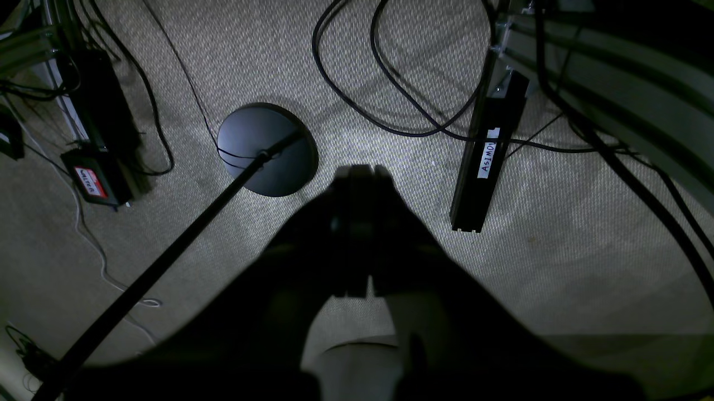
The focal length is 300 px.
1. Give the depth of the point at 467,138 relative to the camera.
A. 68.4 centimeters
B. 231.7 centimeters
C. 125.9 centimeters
A
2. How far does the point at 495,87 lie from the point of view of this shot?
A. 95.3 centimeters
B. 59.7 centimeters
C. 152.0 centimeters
B
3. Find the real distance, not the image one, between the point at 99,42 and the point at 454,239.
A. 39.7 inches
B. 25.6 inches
A
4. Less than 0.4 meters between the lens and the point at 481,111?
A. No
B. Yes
A
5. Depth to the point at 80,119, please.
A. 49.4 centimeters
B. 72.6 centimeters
B
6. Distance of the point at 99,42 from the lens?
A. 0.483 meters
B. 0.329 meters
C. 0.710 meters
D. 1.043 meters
C
